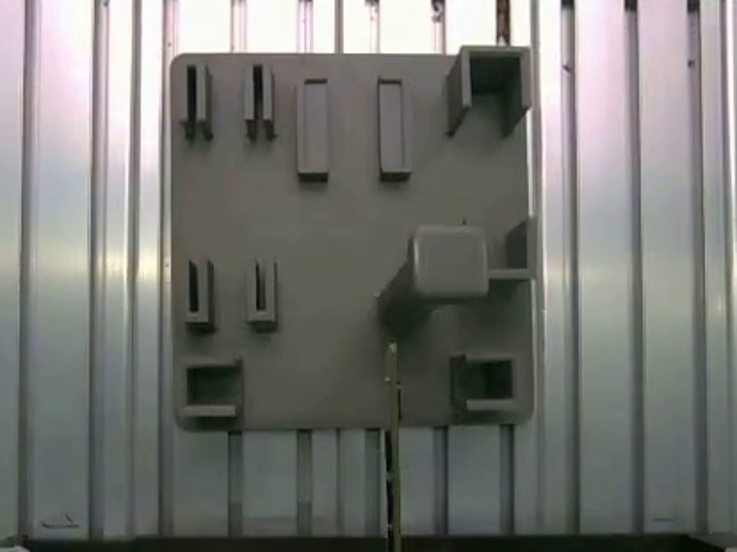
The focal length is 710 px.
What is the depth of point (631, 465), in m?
0.419
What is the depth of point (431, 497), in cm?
41.2
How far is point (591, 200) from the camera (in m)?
0.424
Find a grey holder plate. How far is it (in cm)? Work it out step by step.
Position in the image: (314, 161)
Opposite edges: (348, 55), (357, 425)
Apparent size = sqrt((357 - 348)**2 + (425 - 55)**2) = 370 px
True size ~ 21.6 cm
Depth = focal length * true size / apparent size = 710 * 21.6 / 370 = 41.4 cm
